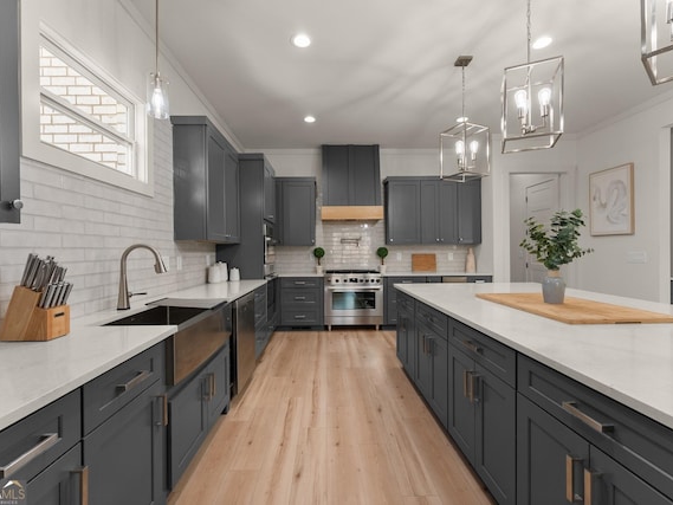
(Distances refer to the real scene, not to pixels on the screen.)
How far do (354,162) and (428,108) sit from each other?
5.05 ft

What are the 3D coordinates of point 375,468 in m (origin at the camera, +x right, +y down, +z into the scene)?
(0.22, 1.22, 1.91)

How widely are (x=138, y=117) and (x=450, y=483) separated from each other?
3143mm

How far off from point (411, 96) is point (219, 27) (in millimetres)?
2099

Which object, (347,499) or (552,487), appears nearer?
(552,487)

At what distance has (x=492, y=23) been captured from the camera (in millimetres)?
2610

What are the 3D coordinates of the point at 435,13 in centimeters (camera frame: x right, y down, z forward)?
(72, -175, 248)

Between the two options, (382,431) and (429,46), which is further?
(429,46)

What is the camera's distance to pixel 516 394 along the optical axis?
135 cm

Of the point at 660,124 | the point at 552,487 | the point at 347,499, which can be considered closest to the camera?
the point at 552,487

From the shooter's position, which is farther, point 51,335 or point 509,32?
point 509,32

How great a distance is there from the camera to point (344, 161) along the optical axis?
5.33 metres

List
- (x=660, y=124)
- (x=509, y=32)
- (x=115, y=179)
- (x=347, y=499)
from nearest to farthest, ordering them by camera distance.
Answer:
(x=347, y=499)
(x=115, y=179)
(x=509, y=32)
(x=660, y=124)

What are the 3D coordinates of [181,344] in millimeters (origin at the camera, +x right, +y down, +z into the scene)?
(-748, 445, 1610)

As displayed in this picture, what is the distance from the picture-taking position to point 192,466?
192 cm

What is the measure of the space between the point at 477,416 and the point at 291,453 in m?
1.11

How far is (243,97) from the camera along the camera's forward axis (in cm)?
374

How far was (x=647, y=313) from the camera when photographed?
166 centimetres

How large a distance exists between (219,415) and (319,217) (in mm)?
3813

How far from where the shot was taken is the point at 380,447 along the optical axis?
2.11 m

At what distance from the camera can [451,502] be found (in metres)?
1.66

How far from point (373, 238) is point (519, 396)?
4.49 metres

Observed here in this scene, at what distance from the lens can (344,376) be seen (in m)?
3.27
